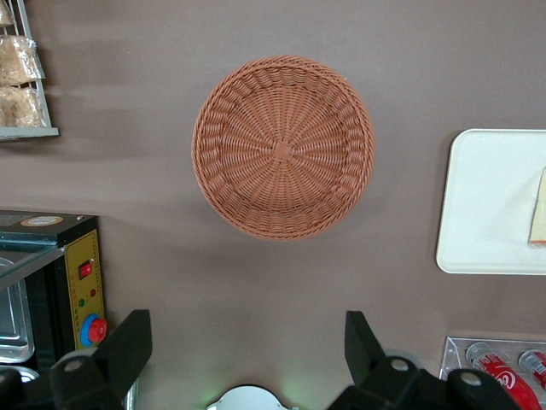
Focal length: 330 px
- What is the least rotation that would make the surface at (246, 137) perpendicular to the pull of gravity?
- 0 deg
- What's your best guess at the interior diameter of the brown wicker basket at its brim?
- 27 centimetres
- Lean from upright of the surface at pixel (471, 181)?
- 89 deg
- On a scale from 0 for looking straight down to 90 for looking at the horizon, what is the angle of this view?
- 14 deg
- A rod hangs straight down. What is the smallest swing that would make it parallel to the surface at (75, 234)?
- 2 deg
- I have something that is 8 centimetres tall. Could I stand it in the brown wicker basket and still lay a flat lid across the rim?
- no
